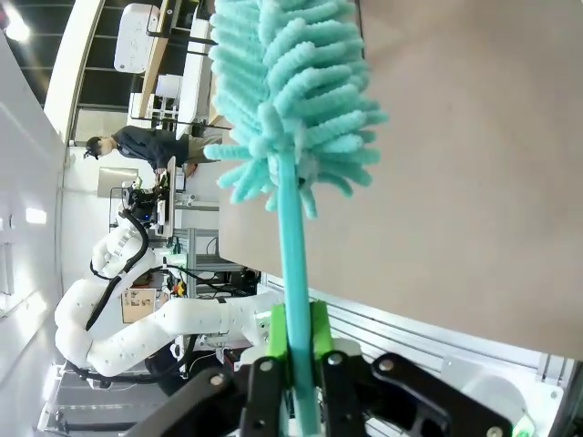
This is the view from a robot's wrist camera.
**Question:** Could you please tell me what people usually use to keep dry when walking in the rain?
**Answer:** An umbrella

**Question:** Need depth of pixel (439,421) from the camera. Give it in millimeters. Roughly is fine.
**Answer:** 74

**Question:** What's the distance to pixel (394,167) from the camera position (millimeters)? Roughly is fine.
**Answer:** 523

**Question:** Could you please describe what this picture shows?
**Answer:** A gripper with green fingertips holds a fluffy teal duster near a brown surface, with a white robot arm and a person in dark clothing in the background.

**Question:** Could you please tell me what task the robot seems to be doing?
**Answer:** The robot seems to be dusting or wiping a surface with a fluffy cleaning tool.

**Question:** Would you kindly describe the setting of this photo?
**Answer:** It looks like an indoor lab or workshop with a plain brown tabletop.

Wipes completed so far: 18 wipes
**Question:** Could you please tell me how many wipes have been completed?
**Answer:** 18 wipes

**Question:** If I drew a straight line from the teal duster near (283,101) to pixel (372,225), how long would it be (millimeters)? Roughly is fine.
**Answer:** 479

